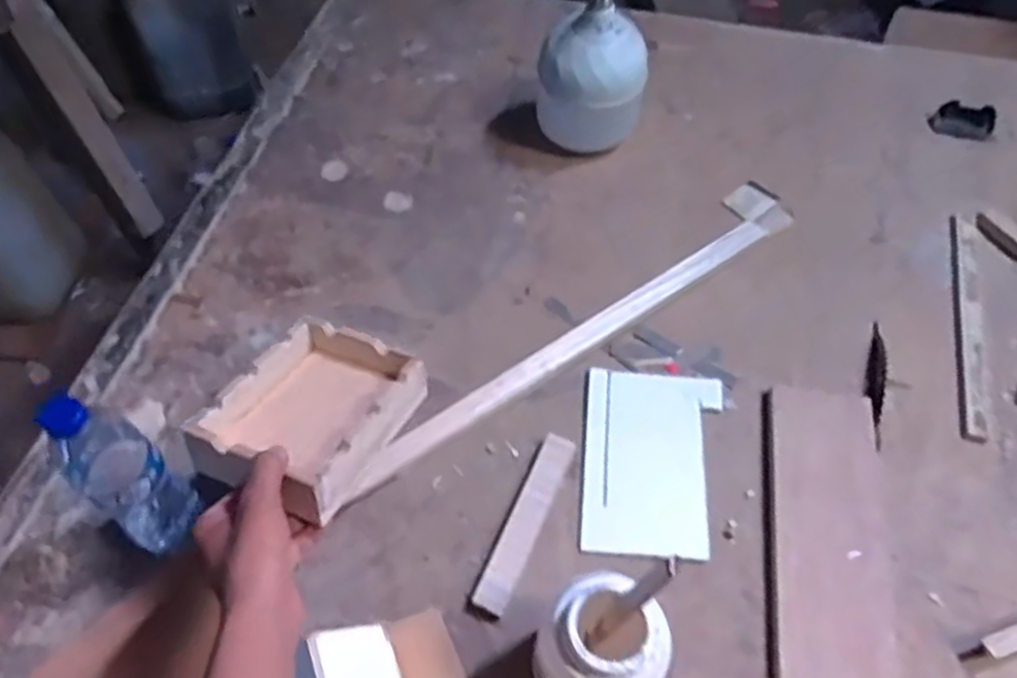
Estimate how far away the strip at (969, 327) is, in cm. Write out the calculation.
Edge pixels: (963, 217), (976, 442)
Real size: about 25.4 cm
Size in pixels = sqrt((976 - 963)^2 + (442 - 217)^2) = 225 px
Focal length: about 740 px
Distance = focal length * real size / size in pixels = 740 * 25.4 / 225 = 83.5 cm
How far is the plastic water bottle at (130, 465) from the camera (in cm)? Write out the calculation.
Edge pixels: (42, 405), (191, 538)
Real size: about 17.1 cm
Size in pixels = sqrt((191 - 42)^2 + (538 - 405)^2) = 200 px
Distance = focal length * real size / size in pixels = 740 * 17.1 / 200 = 63.3 cm
